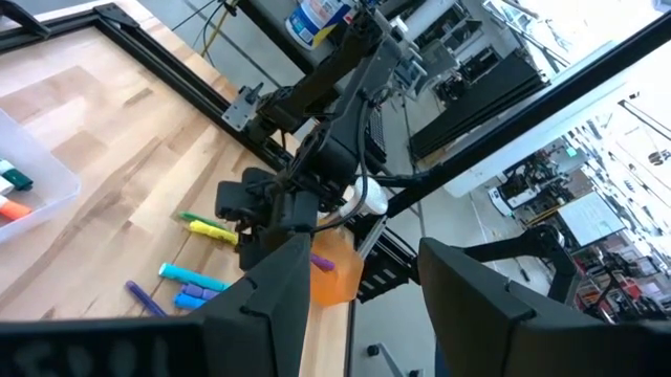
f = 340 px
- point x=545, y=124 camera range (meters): 3.654
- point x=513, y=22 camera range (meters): 4.299
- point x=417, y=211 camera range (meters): 3.391
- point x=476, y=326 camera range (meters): 0.072
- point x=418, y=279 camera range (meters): 0.973
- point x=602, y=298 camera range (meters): 4.288
